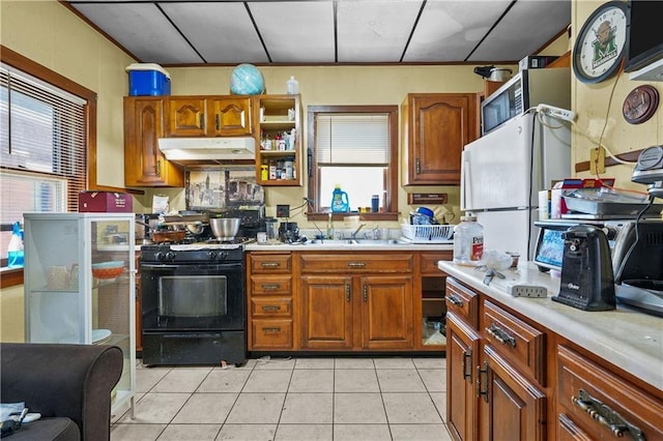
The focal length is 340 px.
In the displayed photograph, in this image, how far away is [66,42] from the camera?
240cm

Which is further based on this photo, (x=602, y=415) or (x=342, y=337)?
(x=342, y=337)

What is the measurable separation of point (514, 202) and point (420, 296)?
116 centimetres

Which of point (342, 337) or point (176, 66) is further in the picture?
point (176, 66)

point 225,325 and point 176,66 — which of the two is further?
point 176,66

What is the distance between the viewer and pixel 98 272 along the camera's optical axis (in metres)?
1.88

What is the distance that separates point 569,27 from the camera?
258cm

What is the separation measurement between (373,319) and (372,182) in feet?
4.50

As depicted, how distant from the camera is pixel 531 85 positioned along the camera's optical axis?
192 centimetres

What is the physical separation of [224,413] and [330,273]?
120 centimetres

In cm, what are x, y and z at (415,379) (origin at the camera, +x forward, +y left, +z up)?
(242, -61, -114)

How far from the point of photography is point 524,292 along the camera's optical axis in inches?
38.0

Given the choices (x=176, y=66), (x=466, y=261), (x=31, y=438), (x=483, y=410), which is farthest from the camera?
(x=176, y=66)

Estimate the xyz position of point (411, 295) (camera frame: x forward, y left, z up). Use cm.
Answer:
(273, -65, -61)

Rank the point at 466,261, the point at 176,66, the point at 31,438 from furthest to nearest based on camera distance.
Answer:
the point at 176,66
the point at 466,261
the point at 31,438

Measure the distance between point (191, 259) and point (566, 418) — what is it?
2.50 m

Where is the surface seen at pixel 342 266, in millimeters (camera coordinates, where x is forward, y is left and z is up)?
(2732, -88, -373)

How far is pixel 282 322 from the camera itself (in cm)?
273

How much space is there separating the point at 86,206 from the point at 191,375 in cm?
142

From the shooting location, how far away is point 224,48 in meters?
3.03

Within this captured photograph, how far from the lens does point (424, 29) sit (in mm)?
2740

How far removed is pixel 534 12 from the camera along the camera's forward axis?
254cm

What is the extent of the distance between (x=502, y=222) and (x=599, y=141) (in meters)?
0.62
